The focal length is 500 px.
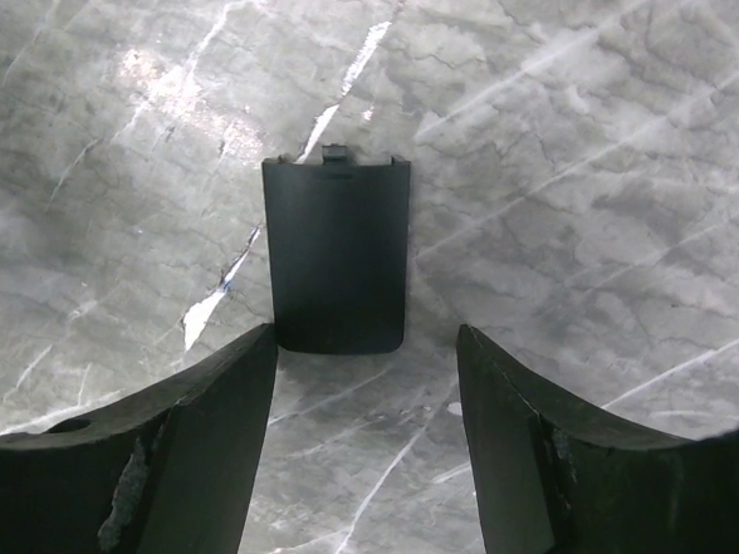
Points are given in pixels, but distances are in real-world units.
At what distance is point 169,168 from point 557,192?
0.104 meters

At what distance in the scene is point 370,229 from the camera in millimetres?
133

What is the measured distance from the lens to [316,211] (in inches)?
5.19

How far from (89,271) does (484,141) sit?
0.119 metres

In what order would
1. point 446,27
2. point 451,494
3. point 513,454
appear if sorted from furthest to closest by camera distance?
1. point 451,494
2. point 446,27
3. point 513,454

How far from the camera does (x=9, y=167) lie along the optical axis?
0.442 ft

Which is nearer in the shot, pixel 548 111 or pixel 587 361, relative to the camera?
pixel 548 111

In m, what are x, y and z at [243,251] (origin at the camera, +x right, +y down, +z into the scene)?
(-0.036, -0.007, 0.142)

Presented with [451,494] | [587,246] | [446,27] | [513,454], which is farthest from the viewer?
[451,494]

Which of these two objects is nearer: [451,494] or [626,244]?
[626,244]

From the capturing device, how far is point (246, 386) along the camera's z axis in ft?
0.383

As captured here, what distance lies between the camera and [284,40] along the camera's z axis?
119 mm

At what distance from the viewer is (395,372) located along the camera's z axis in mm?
157

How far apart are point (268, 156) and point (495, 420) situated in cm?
8.6

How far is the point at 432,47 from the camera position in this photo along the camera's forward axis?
0.389 ft

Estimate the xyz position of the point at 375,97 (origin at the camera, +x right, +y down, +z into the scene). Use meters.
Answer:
(0.001, -0.045, 0.124)

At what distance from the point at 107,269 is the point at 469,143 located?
0.358 ft

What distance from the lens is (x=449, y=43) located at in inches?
4.64

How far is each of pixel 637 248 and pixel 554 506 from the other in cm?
9.7

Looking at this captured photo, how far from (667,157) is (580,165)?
0.023 meters

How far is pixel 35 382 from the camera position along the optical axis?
16.4 cm

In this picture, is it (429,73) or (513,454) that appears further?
(429,73)

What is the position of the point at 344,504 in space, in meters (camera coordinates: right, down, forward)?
(-0.009, 0.083, 0.180)
